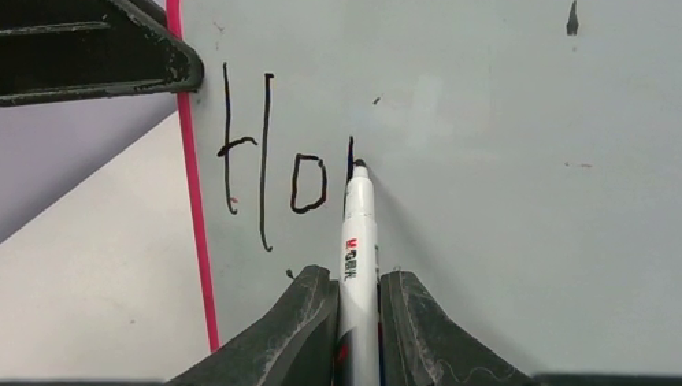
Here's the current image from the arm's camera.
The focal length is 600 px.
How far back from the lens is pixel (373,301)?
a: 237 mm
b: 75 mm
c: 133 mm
c: 133 mm
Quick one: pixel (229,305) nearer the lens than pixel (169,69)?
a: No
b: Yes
a: No
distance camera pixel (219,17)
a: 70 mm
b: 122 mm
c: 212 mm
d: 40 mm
c: 212 mm
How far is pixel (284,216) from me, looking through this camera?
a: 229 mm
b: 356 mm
a: 229 mm
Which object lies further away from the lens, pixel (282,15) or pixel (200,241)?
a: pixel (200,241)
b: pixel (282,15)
a: pixel (200,241)
